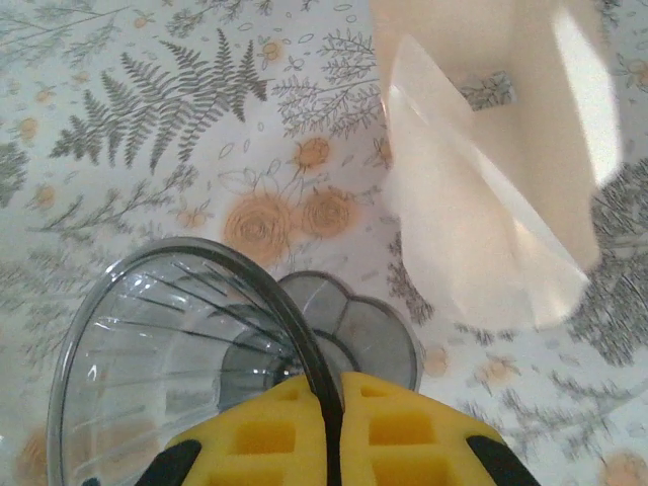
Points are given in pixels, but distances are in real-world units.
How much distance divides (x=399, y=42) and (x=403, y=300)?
0.129 m

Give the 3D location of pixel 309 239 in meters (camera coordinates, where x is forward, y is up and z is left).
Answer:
(0.225, 0.002, 0.010)

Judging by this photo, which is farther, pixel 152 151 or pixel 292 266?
pixel 152 151

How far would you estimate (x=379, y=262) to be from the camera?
0.706 feet

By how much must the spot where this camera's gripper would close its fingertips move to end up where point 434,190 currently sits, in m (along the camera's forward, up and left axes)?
(0.036, 0.053, -0.034)

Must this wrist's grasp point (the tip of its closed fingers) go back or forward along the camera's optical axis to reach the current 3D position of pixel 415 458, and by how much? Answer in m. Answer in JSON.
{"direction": "back", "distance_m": 0.035}

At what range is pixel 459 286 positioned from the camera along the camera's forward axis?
0.174 meters

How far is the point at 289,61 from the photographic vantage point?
256mm

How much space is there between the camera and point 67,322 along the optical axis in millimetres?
238

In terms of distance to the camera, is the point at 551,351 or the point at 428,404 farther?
the point at 551,351

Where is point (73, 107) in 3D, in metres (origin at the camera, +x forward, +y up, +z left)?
(0.277, 0.096, 0.180)

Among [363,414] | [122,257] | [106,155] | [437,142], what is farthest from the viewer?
[106,155]

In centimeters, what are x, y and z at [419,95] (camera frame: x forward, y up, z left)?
(12.0, 4.5, -2.8)

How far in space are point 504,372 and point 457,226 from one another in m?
0.095

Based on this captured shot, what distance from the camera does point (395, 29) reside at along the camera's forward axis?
0.119 metres

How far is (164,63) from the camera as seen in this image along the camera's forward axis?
273mm

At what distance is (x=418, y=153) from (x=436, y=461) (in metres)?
0.091

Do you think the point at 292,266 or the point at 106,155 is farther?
the point at 106,155

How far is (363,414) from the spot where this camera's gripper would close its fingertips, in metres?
0.024

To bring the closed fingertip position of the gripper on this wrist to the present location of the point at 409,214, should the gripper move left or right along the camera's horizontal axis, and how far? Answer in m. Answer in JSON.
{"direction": "right", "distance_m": 0.028}

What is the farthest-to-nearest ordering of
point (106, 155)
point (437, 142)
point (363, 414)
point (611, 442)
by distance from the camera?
1. point (106, 155)
2. point (611, 442)
3. point (437, 142)
4. point (363, 414)

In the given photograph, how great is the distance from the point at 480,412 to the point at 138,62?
0.308 meters

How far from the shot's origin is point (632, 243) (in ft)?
0.644

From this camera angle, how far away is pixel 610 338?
0.616 feet

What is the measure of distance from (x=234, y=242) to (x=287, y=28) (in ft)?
0.488

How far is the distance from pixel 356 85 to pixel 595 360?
197mm

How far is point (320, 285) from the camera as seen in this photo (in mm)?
218
